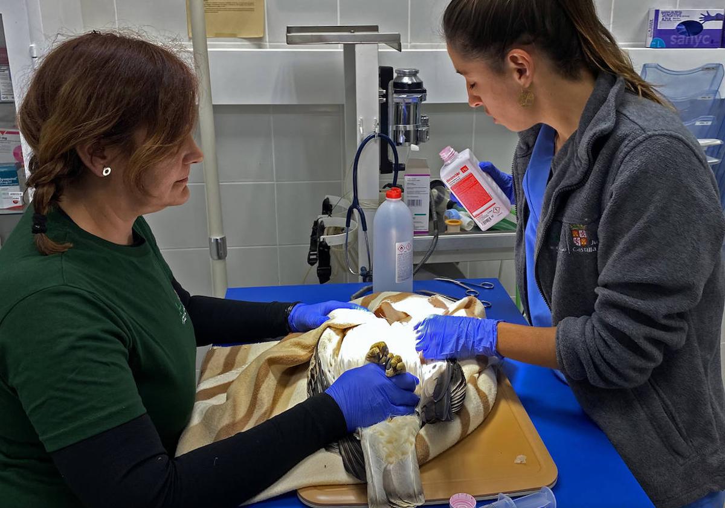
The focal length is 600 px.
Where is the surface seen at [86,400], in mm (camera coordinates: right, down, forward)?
(-345, 183, 756)

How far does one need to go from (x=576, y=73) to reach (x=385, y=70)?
0.90 meters

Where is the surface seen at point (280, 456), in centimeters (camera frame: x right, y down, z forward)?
(-12, 30, 90)

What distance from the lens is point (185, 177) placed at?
39.1 inches

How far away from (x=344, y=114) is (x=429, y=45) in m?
0.41

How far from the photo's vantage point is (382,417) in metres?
0.96

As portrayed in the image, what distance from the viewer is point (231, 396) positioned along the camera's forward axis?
1.06 m

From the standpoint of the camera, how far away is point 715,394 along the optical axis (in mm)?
1044

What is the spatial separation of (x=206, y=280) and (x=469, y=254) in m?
1.06

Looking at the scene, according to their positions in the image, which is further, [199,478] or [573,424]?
[573,424]

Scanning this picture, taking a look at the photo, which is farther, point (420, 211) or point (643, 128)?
point (420, 211)

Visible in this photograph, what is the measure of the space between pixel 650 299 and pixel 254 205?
1.62 meters

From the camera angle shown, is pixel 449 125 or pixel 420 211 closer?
pixel 420 211

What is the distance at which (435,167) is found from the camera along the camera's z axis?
227cm

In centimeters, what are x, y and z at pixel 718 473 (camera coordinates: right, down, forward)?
(59, 36, 100)

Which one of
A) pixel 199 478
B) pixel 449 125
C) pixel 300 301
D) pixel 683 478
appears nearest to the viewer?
pixel 199 478

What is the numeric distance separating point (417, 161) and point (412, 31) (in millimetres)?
582

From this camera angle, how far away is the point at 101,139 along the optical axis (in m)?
0.84

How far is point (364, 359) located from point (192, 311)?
0.48 metres

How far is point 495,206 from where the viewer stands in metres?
1.78

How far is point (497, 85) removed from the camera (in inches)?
44.0

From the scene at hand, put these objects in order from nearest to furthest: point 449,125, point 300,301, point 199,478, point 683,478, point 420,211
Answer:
point 199,478, point 683,478, point 300,301, point 420,211, point 449,125

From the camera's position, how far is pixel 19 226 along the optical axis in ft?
2.91
